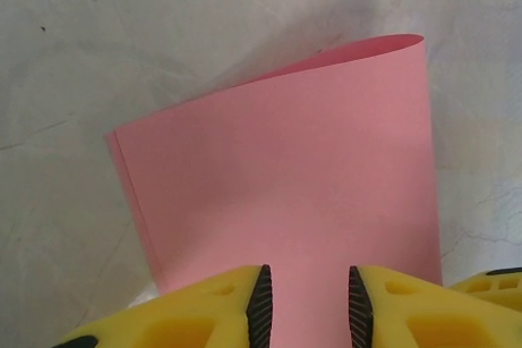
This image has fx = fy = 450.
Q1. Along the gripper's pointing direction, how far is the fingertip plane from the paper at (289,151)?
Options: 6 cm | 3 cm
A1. 3 cm

